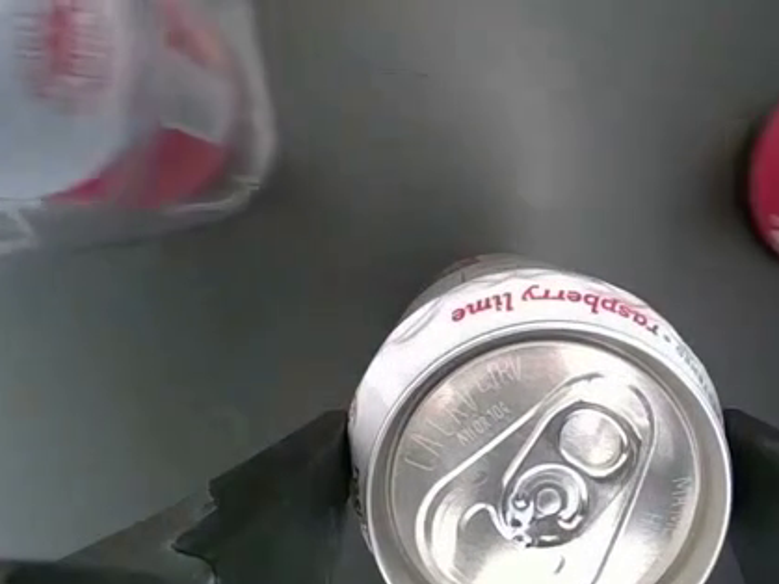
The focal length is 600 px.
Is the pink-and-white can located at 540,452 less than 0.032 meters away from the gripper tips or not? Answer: yes
